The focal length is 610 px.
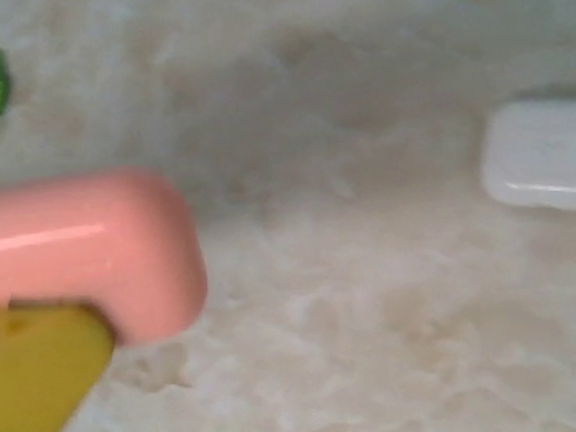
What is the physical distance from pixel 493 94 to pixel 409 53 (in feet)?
0.174

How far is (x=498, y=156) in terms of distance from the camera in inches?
9.64

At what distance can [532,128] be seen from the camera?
0.238 m

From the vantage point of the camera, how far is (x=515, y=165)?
239 millimetres

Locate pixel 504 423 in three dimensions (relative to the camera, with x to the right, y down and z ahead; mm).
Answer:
(88, 84, 232)

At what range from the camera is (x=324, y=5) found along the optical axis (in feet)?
1.135

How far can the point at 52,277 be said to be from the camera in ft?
0.430

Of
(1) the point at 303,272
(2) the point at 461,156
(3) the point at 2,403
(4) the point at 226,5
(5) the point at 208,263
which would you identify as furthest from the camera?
(4) the point at 226,5

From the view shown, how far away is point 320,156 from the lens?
0.321 m

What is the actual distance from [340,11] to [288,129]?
7.1cm

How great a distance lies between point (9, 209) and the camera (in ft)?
0.426

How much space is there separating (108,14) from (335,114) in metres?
0.226

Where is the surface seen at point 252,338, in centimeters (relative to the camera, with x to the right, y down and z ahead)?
(-1.8, 6.4, 31.5)

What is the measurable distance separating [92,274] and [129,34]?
0.345m

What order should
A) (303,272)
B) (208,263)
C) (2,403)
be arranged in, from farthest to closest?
(208,263), (303,272), (2,403)

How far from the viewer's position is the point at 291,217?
1.055ft

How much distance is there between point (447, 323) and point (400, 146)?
3.55 inches

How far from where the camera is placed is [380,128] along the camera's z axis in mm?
304

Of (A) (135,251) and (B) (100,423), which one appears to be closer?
(A) (135,251)

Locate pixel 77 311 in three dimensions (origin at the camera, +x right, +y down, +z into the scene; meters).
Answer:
(-0.045, 0.021, 0.134)

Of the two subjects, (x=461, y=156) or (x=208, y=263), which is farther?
(x=208, y=263)

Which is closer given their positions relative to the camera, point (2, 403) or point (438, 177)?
point (2, 403)

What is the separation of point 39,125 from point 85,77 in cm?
5.4
